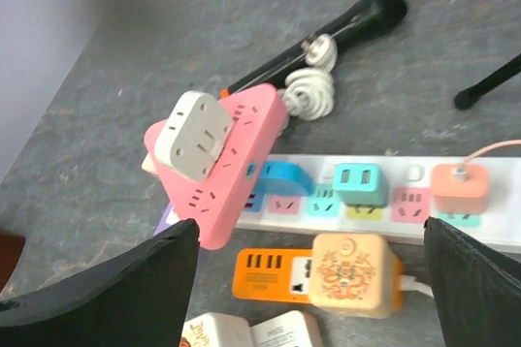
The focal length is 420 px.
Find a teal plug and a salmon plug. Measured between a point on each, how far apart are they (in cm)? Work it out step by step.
Teal plug: at (359, 183), depth ≈ 35.0 cm
Salmon plug: at (459, 189), depth ≈ 32.2 cm
Difference across the image ≈ 7.4 cm
Depth difference = 35.0 − 32.2 = 2.8 cm
Straight-line distance = √(difference across the image² + depth difference²) = √(7.4² + 2.8²) = 7.9 cm
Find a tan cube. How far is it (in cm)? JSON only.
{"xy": [352, 274], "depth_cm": 30.7}
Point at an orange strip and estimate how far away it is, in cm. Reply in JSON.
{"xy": [269, 274], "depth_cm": 39.7}
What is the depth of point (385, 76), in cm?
47.4
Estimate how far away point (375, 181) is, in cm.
34.6
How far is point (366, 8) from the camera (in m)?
0.462
